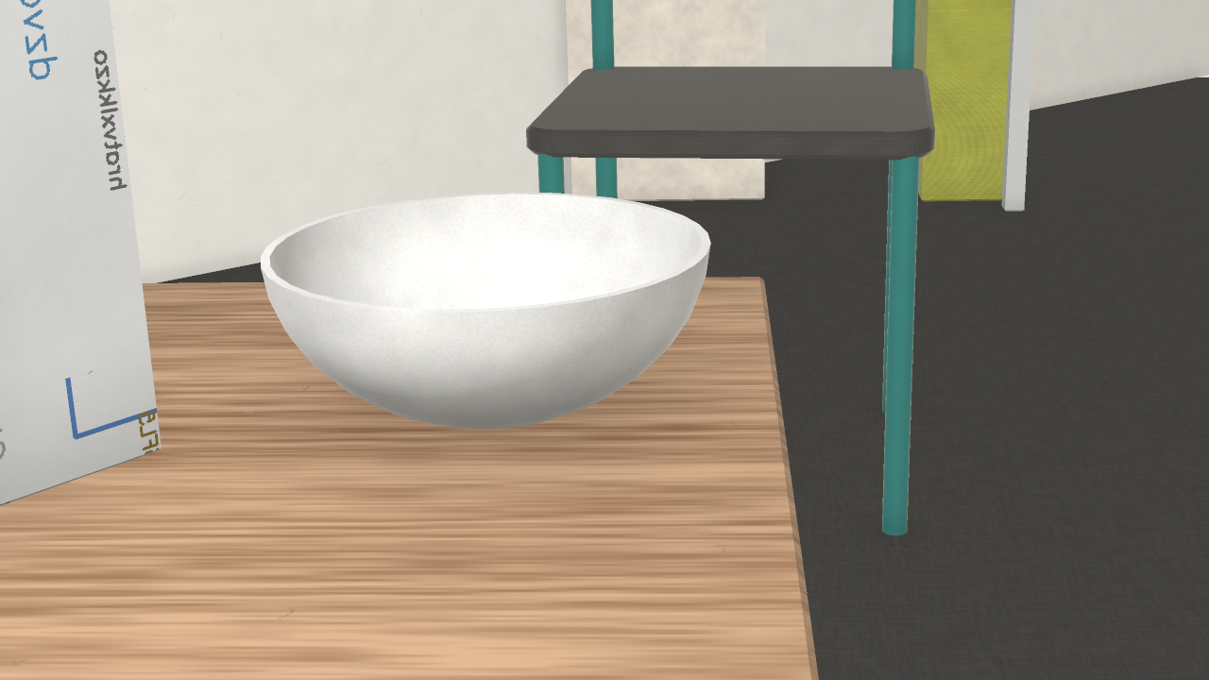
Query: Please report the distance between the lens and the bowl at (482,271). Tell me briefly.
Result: The bowl at (482,271) sits about 628 mm away.
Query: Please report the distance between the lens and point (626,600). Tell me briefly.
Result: Point (626,600) sits about 432 mm away.
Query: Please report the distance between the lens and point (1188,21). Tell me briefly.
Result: Point (1188,21) sits about 4509 mm away.
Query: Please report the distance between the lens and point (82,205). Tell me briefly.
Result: Point (82,205) sits about 499 mm away.
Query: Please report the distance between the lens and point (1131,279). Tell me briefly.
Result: Point (1131,279) sits about 2830 mm away.
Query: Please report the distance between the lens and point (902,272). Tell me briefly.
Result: Point (902,272) sits about 1815 mm away.
